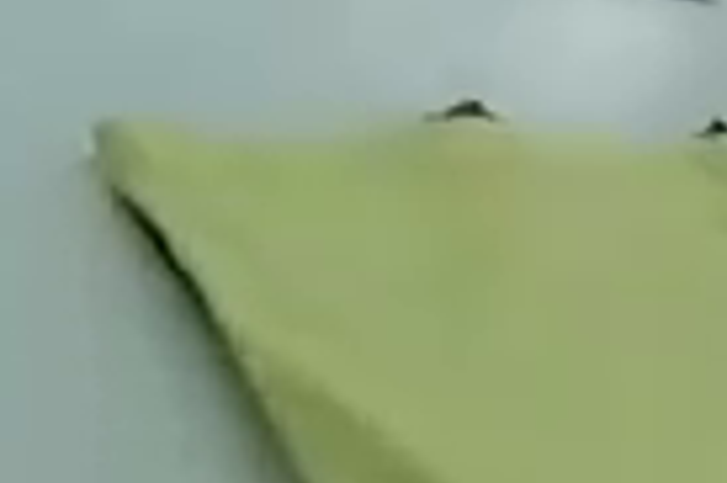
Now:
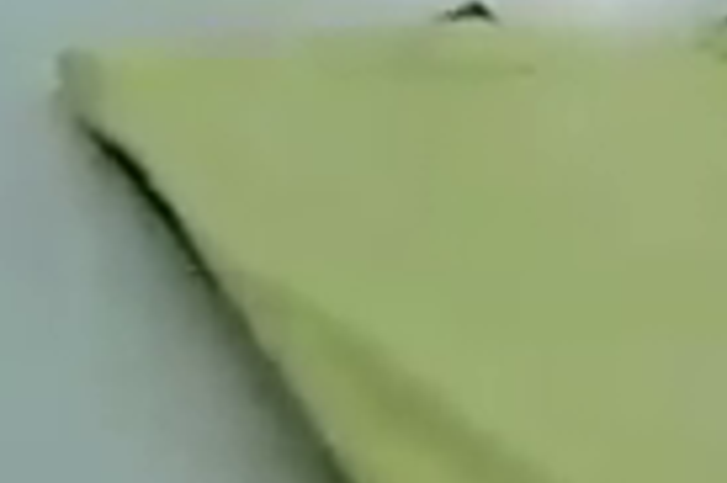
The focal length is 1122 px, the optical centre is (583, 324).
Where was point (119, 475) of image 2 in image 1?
out of view
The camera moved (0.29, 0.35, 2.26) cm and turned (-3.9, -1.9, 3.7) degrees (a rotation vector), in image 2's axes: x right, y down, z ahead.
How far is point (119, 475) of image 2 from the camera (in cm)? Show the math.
In image 1: out of view, so can't triangulate
Estimated depth ≈ 15.8 cm
